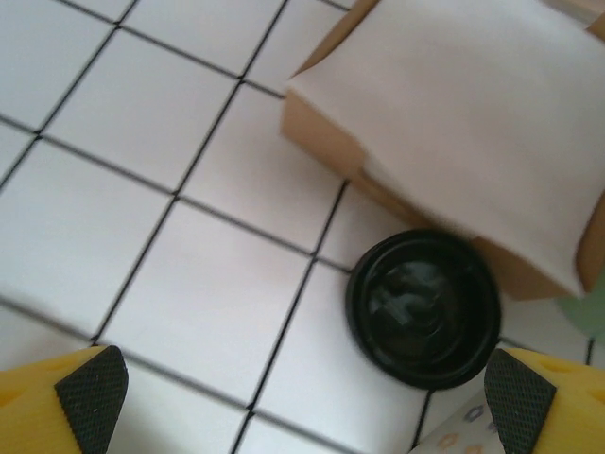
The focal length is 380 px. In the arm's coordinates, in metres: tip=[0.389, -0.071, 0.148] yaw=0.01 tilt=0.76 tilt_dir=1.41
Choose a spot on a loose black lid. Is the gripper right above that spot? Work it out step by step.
Loose black lid: at (423, 307)
Where the gripper would land: (267, 349)
Offset right in the picture ~ 0.092 m
Offset up in the picture ~ 0.025 m
Picture right, in the arm's axes = (cos(yaw), sin(yaw)) = (cos(0.01), sin(0.01)) = (1.000, 0.010)
Picture up, in the arm's axes = (-sin(yaw), cos(yaw)) = (-0.010, 1.000)
Move = offset right * picture right + offset up * picture up = 0.092 * (1.000, 0.010) + 0.025 * (-0.010, 1.000) = (0.092, 0.026) m
Target = tip + move = (0.389, -0.071) + (0.092, 0.026) = (0.481, -0.045) m
Distance to move = sqrt(0.092**2 + 0.026**2) = 0.096 m
Lined up (within 0.02 m)? 0.096 >= 0.02, so no
